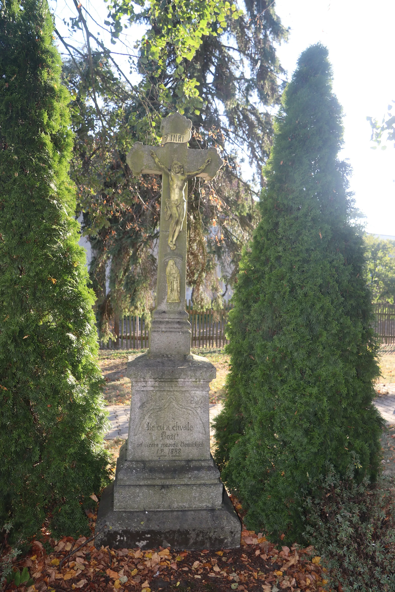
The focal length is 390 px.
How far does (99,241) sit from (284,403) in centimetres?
902

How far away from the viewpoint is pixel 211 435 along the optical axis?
5.98m

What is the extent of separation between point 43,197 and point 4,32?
1427 millimetres

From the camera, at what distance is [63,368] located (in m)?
3.18

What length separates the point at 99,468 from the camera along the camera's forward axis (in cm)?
346

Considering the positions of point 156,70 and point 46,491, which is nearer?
point 46,491

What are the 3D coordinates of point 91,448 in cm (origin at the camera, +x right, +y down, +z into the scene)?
(-92, 133, 340)

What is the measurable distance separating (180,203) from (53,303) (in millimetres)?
1458

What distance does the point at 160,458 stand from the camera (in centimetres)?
340

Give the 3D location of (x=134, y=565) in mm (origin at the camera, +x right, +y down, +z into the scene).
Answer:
(-469, 2020, 2930)

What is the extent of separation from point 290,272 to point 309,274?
162 mm

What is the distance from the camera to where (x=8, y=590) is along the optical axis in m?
2.56

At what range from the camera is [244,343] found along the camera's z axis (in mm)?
3613

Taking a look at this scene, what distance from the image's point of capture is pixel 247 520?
11.1 feet

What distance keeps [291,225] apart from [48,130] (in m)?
2.22

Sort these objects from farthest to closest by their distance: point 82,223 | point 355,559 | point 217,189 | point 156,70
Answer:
point 82,223, point 217,189, point 156,70, point 355,559

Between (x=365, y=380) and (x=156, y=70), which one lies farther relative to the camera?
(x=156, y=70)

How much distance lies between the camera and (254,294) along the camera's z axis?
360 centimetres

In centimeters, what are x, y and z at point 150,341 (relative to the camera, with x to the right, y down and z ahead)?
(-44, 43, 363)

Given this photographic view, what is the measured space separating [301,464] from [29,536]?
220cm

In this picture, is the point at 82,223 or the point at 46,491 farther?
the point at 82,223

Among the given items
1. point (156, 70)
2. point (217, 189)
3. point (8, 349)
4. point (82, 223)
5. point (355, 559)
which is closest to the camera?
point (355, 559)

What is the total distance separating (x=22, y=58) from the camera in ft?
10.6
